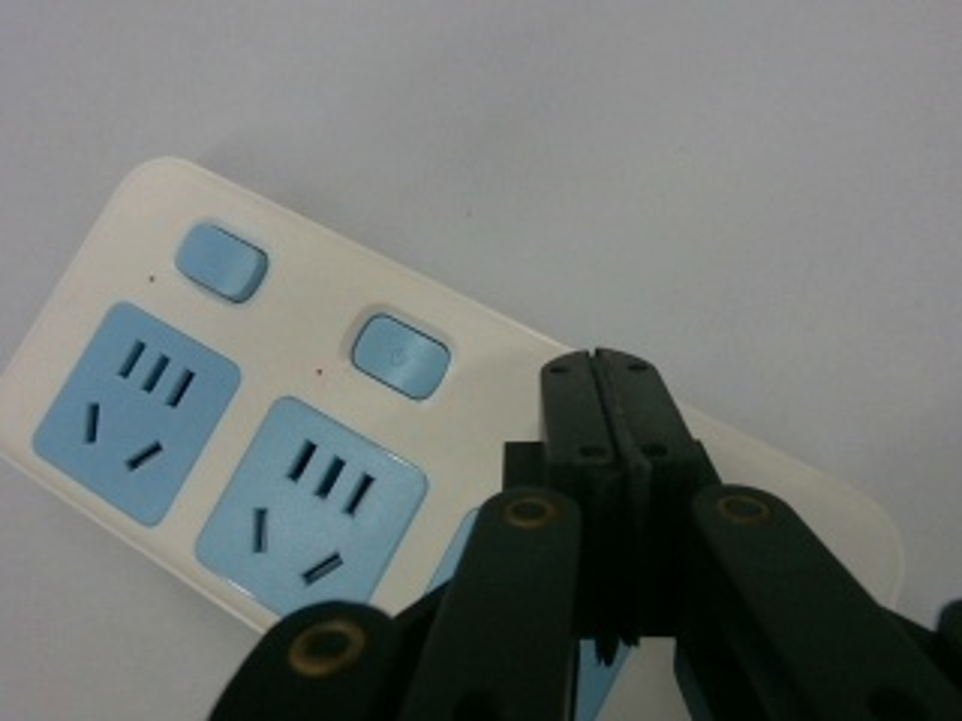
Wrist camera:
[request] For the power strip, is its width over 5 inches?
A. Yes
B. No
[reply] B. No
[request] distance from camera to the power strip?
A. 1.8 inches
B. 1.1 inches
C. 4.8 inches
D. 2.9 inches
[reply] C. 4.8 inches
